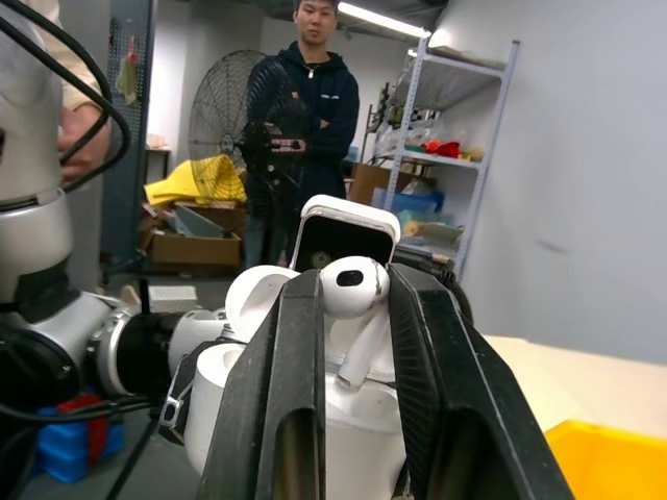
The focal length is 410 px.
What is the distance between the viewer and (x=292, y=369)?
6.3cm

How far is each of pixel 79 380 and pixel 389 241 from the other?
0.239 meters

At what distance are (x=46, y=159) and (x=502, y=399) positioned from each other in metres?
0.276

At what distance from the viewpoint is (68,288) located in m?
0.281

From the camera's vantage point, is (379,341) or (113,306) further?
(113,306)

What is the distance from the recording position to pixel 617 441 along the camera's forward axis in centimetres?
31.2

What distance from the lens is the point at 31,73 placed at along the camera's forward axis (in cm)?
21.1

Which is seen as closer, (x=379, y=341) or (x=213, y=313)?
(x=379, y=341)

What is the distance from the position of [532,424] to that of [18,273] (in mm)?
282

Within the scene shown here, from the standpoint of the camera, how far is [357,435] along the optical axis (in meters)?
0.096

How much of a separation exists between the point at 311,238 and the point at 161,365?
0.175 metres

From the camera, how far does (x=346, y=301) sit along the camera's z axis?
9.5 cm

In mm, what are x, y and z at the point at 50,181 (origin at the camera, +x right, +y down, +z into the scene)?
(-170, -41, 249)

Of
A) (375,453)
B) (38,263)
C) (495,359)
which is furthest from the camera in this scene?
(38,263)

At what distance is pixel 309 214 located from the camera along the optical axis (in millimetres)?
168

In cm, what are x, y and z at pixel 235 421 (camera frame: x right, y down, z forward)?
(-1.4, 2.5, 6.0)

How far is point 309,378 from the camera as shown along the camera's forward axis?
61 millimetres

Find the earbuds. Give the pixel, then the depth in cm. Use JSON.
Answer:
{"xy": [353, 286], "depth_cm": 9.5}
